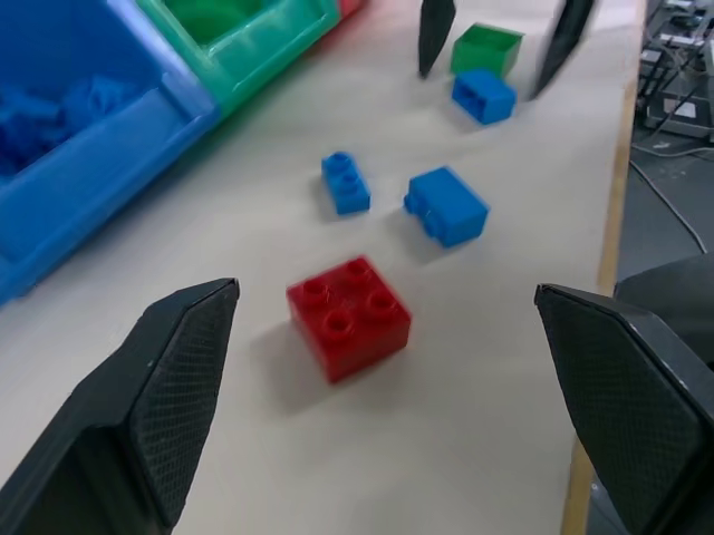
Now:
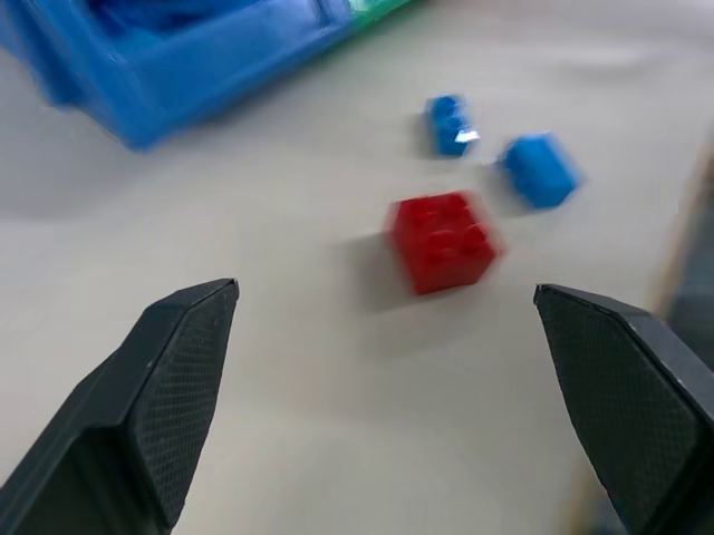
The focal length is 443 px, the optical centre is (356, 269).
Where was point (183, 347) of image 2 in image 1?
on the gripper
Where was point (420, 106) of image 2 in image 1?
[316, 168]
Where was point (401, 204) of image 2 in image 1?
[294, 288]
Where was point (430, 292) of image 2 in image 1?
[345, 377]
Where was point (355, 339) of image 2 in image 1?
[271, 454]
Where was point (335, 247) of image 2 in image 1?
[240, 350]
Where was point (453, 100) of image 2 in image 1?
[344, 156]
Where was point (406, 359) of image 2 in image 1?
[332, 464]
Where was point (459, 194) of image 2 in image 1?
[358, 259]
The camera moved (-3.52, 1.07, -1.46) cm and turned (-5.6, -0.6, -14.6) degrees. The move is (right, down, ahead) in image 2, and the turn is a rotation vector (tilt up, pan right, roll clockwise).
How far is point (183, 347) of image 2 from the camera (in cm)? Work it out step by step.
In image 1: it moves with the camera, so can't triangulate
Depth ≈ 7.0 cm
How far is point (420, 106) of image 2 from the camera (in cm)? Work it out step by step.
In image 1: (316, 168)
Lens distortion: small
With the camera's turn undone = (316, 168) rotated by (5.6, 0.6, 14.6) degrees = (353, 115)
Parallax in x = 353 - 420 = -67 px
Pixels from centre = 353 - 356 = -3 px
Depth = (focal length * move right - pixels from centre * move ahead) / parallax = (443 * (-3.52) - (-3) * (-1.46)) / (-67) = (-1559.36 - 4.38) / (-67) = -1563.74 / (-67) = 23.3 cm
